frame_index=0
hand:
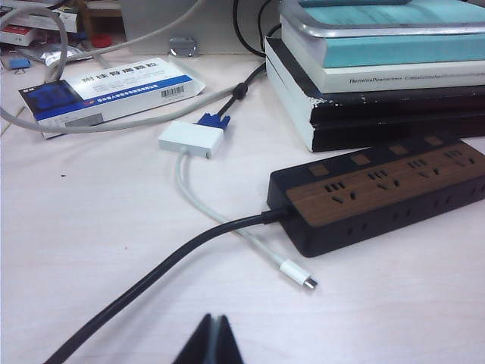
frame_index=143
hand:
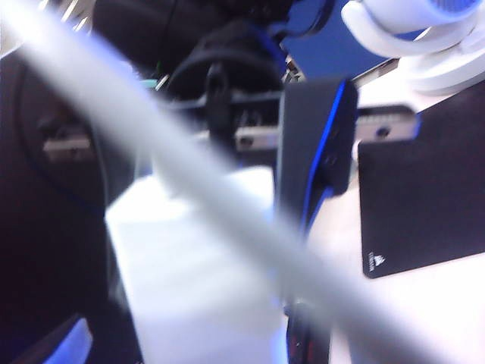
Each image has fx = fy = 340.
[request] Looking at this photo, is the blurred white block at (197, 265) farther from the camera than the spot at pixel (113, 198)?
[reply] no
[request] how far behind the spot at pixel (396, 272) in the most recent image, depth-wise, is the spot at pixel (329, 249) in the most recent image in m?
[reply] 0.116 m
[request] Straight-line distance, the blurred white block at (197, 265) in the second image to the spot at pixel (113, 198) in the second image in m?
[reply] 0.050 m
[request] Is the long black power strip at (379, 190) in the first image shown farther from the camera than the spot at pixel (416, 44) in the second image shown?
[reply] no
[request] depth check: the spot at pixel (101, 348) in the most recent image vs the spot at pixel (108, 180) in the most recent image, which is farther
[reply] the spot at pixel (101, 348) in the most recent image
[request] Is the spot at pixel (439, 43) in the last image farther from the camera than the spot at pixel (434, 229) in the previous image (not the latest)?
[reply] yes
